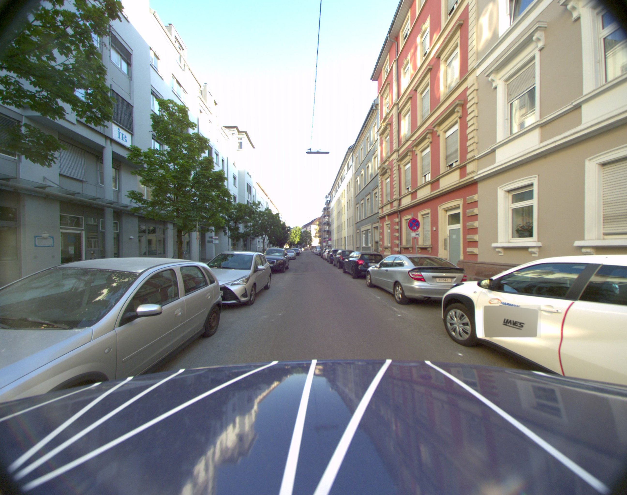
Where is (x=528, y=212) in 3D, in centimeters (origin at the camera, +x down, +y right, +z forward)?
(-127, 731, 751)

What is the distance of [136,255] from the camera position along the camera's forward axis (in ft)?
41.8

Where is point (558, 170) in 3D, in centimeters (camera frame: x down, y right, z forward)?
(-216, 658, 595)

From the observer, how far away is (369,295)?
793cm

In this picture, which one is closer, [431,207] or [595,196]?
[595,196]

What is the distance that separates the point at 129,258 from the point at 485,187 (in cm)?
1745

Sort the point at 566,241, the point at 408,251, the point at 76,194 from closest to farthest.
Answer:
the point at 566,241
the point at 76,194
the point at 408,251

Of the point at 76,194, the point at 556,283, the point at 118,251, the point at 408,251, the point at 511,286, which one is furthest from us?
the point at 408,251

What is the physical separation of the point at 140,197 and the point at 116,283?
869 centimetres

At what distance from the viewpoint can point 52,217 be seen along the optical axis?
8552 mm

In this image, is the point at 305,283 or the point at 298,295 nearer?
the point at 298,295

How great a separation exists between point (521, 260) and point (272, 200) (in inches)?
2362

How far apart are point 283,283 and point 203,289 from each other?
288 inches

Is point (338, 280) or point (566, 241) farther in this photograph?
point (338, 280)

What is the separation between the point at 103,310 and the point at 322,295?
6083 mm

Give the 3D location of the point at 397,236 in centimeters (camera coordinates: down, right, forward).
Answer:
(-101, 605, 1612)

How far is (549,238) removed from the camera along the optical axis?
244 inches

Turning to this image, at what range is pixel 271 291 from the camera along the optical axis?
894 cm

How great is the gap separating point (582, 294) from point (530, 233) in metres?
6.83

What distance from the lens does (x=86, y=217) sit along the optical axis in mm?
10028

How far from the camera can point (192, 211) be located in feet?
30.6

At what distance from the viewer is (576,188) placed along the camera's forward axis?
553 centimetres

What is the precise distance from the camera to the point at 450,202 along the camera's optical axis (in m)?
10.4
